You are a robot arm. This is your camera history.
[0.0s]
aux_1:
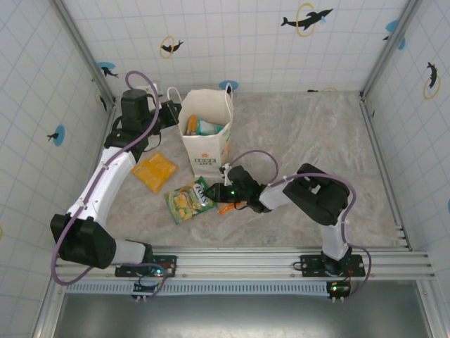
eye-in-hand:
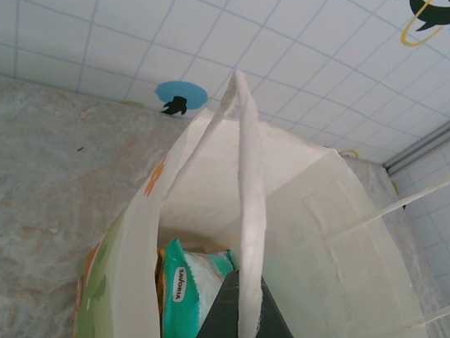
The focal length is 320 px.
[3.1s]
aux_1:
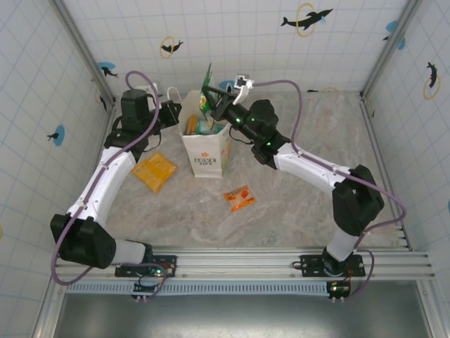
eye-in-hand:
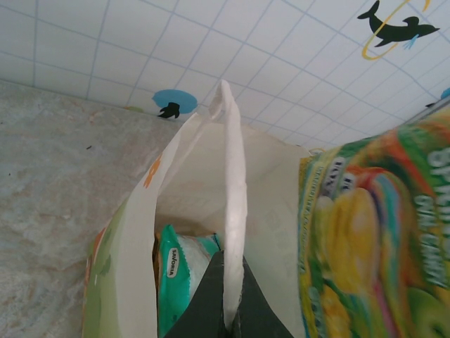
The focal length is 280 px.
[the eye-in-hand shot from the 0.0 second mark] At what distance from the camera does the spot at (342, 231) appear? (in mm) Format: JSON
{"result_mm": 241}

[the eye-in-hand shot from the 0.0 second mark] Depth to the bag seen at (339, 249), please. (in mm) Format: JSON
{"result_mm": 244}

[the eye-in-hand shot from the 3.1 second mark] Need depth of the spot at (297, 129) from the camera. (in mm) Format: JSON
{"result_mm": 701}

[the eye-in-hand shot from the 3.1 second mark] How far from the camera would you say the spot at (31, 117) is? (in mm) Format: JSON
{"result_mm": 400}

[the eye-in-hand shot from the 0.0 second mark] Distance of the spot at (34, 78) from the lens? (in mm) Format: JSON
{"result_mm": 472}

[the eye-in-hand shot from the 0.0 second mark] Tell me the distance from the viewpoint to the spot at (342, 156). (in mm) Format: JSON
{"result_mm": 795}

